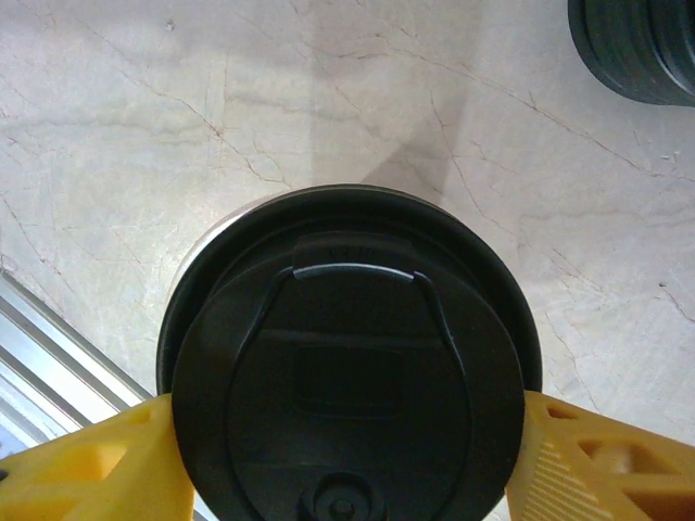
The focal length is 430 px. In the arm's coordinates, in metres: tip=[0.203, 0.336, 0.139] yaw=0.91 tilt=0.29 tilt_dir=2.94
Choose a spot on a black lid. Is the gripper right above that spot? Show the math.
Black lid: at (348, 370)
Spot straight below the gripper: (349, 422)
Offset right in the picture ≈ 0.001 m
Offset up in the picture ≈ 0.017 m
Picture right, in the arm's axes = (cos(yaw), sin(yaw)) = (cos(0.91), sin(0.91)) = (0.614, 0.790)
Picture up, in the arm's axes = (-sin(yaw), cos(yaw)) = (-0.790, 0.614)
Move = offset right × picture right + offset up × picture up = 0.001 × (0.614, 0.790) + 0.017 × (-0.790, 0.614) = (-0.013, 0.011) m
New position = tip + move = (0.203, 0.336) + (-0.013, 0.011) = (0.190, 0.347) m
Length of the move = √((-0.013)² + 0.011²) = 0.017 m
Lined up (within 0.02 m)? 0.017 < 0.02, so yes
